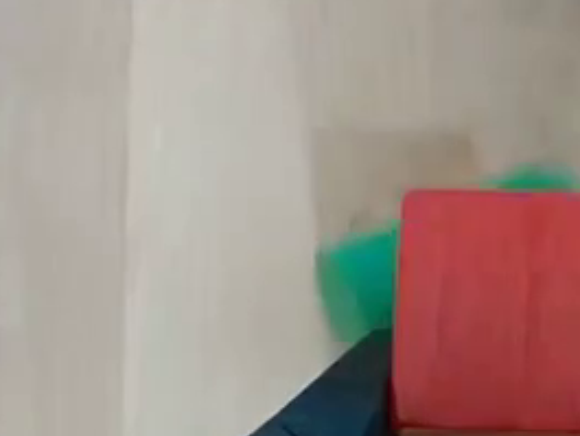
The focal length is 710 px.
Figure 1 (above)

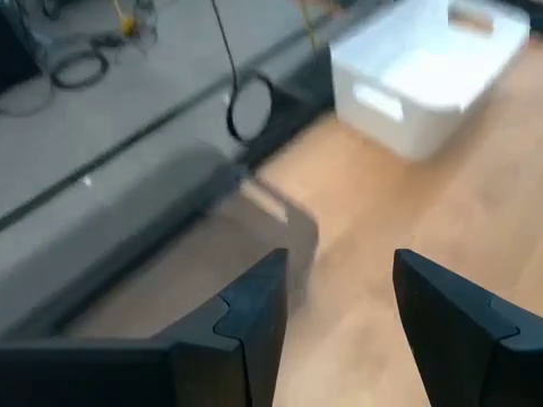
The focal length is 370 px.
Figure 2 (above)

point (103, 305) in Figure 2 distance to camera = 0.310 metres
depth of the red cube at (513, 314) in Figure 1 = 0.083 metres
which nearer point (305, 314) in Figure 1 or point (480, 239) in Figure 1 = point (480, 239) in Figure 1
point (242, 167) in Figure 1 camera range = 0.195 metres
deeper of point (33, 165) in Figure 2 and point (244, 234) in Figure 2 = point (33, 165) in Figure 2
